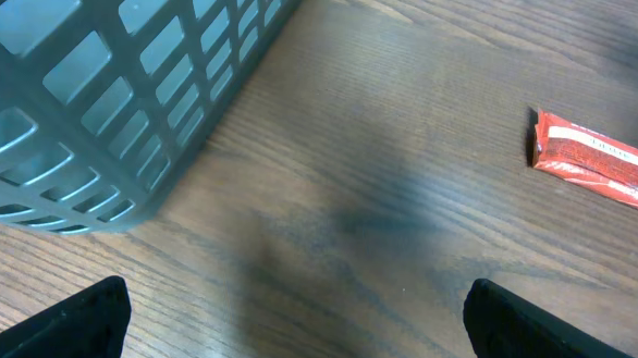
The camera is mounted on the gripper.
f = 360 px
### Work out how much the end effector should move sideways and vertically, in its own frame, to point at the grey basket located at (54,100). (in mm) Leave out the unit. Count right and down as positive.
[-73, -45]

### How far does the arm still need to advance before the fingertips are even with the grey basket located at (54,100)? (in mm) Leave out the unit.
35

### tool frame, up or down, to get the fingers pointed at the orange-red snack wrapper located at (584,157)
down

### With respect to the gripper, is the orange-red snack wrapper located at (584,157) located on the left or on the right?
right

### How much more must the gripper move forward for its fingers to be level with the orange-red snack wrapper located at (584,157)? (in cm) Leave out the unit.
15.4

